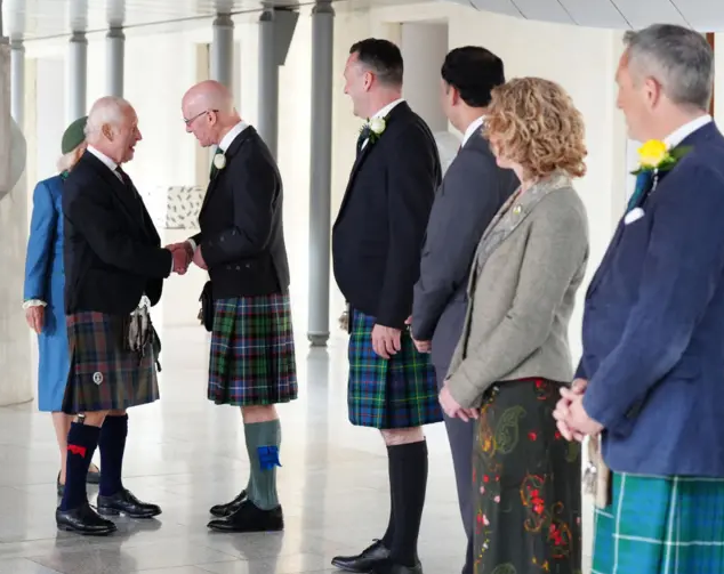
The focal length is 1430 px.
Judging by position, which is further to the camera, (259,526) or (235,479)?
(235,479)

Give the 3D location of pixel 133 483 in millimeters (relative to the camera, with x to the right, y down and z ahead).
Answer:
(-1003, 861, 6274)

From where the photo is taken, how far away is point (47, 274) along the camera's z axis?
5.83 metres

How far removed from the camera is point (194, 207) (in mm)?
15603

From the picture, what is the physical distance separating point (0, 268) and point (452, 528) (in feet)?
14.3

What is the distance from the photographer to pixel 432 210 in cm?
389

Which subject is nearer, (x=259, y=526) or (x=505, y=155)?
(x=505, y=155)

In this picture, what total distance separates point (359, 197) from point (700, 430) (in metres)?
2.02

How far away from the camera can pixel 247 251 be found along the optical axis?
200 inches

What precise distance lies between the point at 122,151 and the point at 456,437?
80.8 inches

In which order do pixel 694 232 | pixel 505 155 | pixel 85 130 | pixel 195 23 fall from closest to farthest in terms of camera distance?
1. pixel 694 232
2. pixel 505 155
3. pixel 85 130
4. pixel 195 23

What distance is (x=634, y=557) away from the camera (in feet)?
8.95

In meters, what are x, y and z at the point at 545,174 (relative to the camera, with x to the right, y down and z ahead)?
(0.43, -0.27, 3.38)

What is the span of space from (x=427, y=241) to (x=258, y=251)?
4.51ft

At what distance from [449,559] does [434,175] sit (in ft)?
4.35

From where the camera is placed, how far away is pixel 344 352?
40.8ft

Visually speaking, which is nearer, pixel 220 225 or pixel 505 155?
pixel 505 155

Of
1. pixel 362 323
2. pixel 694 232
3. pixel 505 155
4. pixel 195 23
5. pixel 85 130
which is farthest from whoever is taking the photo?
pixel 195 23

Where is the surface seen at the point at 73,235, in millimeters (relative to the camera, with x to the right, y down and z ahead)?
(-1035, -185, 5142)

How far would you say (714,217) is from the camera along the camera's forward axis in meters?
2.60

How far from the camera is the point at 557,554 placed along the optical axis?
3.39m

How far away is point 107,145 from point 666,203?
303cm

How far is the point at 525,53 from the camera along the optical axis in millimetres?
12593
